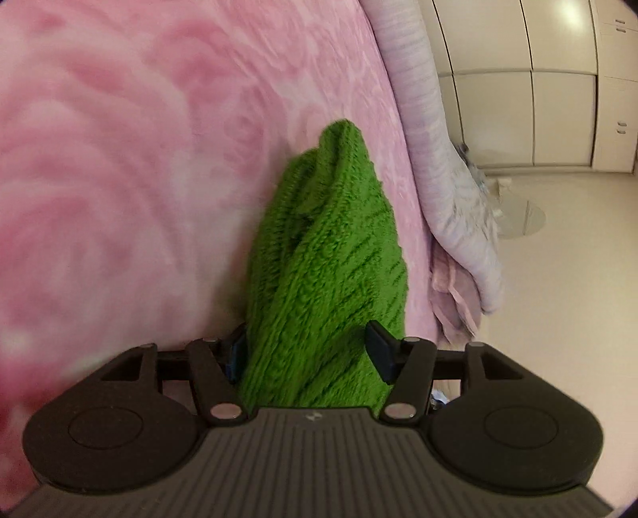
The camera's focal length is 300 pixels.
What is the distance between the point at 96,218 and the pink rose-patterned fleece blanket at 140,159, measured point to point? (in cm) Answer in JSON. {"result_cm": 2.8}
Is the point at 274,48 at a shallower depth than the point at 84,353? Answer in JSON. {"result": false}
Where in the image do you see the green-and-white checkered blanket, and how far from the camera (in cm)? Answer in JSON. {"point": null, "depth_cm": null}
Tell me how far into the scene the point at 213,428 sits, measured from the camera. (in cm) Answer in JSON. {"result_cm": 5.4}
